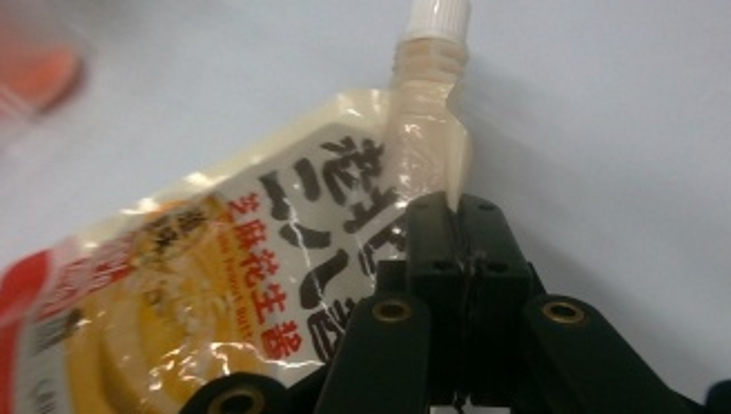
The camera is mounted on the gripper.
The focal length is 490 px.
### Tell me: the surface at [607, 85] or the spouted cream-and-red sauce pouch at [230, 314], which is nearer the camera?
Closer: the spouted cream-and-red sauce pouch at [230, 314]

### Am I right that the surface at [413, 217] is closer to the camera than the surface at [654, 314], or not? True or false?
True.

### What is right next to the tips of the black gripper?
The spout end of a food pouch is right next to the gripper's tips.

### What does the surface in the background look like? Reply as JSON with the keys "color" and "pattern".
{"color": "pale bluish-grey", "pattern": "plain"}

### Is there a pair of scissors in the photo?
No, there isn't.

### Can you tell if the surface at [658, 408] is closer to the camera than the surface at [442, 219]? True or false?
True.

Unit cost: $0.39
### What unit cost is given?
The unit cost given is $0.39.

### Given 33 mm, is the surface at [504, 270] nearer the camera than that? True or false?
False.

